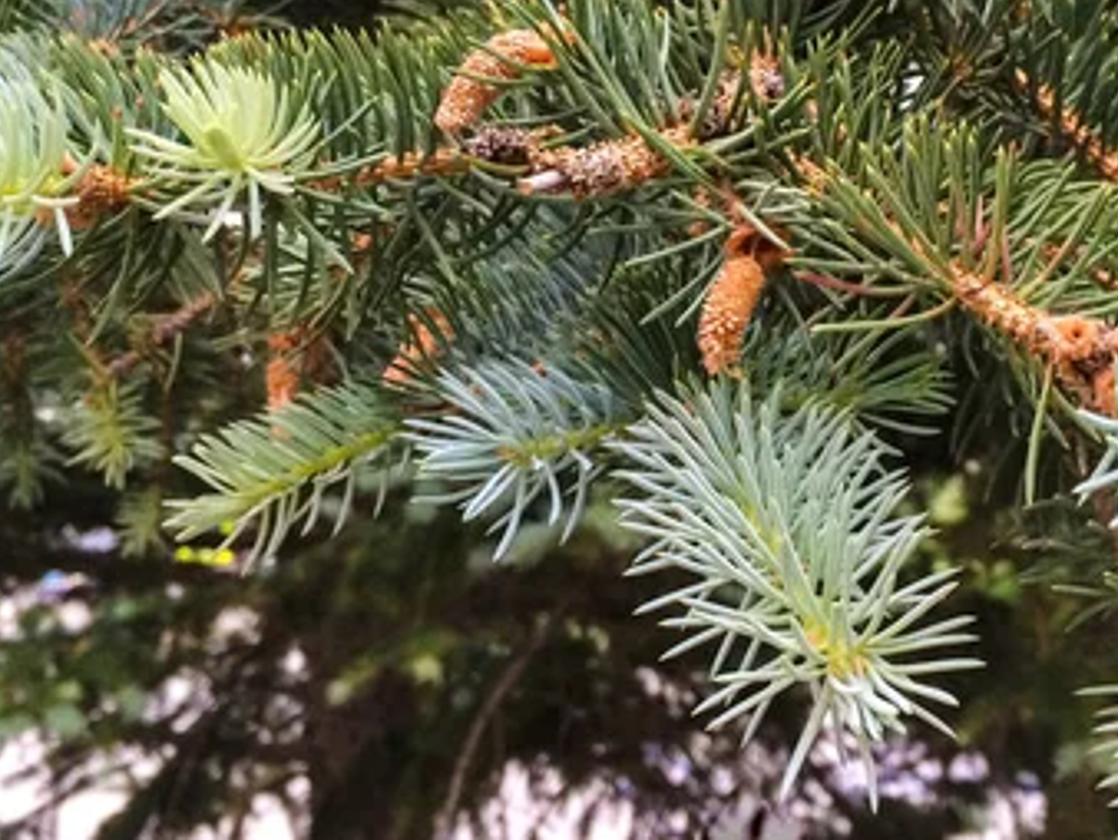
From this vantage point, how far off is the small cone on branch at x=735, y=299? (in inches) 12.9in.
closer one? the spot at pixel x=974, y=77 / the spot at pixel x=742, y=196 The spot at pixel x=742, y=196.
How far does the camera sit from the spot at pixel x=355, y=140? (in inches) 12.7in.
